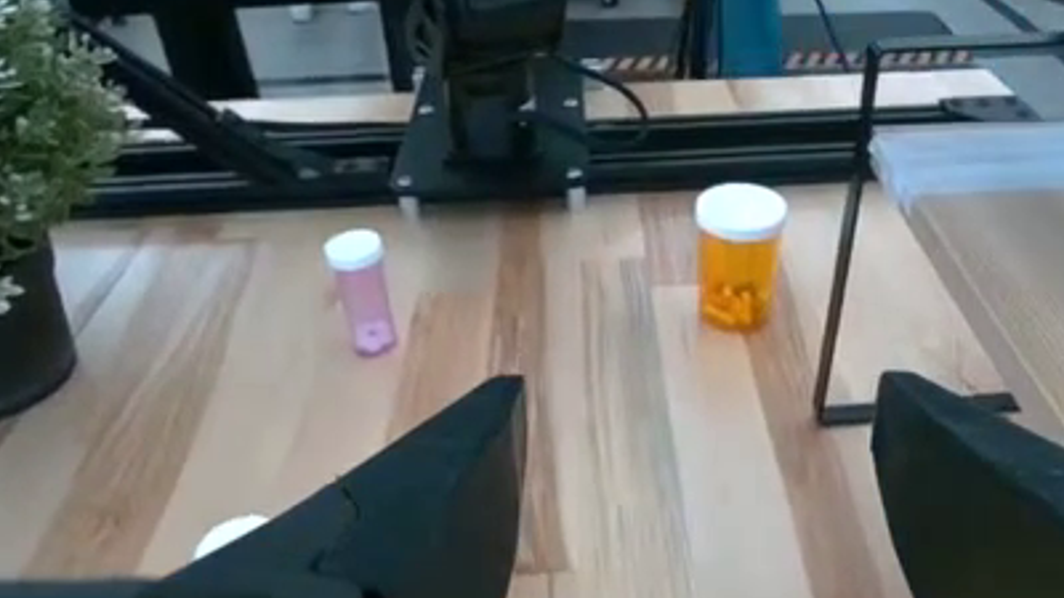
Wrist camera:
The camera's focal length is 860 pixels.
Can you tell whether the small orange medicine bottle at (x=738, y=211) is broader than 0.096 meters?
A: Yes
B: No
B

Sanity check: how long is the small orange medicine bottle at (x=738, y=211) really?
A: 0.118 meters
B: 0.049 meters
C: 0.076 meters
C

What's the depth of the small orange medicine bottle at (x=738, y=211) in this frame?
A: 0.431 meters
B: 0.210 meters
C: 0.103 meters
A

